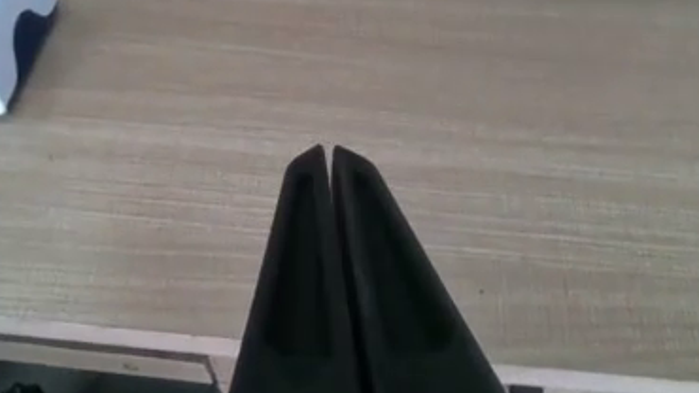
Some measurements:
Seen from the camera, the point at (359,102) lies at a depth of 416 mm.
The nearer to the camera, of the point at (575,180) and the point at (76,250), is the point at (76,250).
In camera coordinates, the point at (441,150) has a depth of 402 mm.
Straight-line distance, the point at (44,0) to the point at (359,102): 240 mm.
